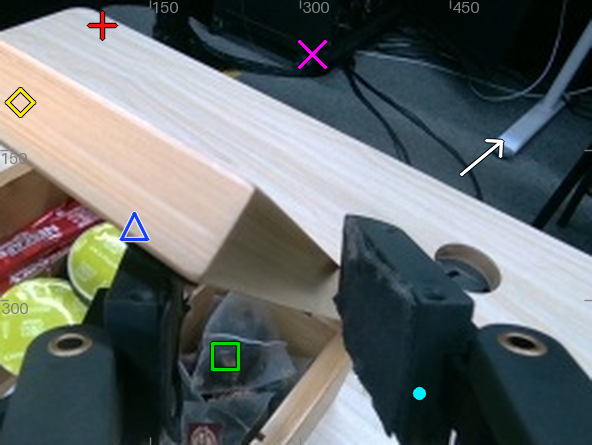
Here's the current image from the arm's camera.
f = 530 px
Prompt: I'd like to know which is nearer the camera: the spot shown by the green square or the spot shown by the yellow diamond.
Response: It looks like the spot shown by the yellow diamond is nearer.

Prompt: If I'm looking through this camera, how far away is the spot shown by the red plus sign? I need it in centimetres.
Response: About 60.7 cm from the camera.

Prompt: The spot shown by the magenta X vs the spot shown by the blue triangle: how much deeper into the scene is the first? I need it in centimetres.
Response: About 171.9 cm.

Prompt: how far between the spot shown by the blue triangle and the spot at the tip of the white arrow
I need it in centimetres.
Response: About 177.0 cm apart.

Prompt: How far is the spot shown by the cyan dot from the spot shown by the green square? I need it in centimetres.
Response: They're about 18.6 cm apart.

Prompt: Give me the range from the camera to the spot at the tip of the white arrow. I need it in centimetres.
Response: Close to 170.4 cm.

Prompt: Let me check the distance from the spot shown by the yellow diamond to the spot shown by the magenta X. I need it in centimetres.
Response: Looks like 179.6 cm.

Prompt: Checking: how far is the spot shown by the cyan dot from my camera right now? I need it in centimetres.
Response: Estimated at 7.7 cm.

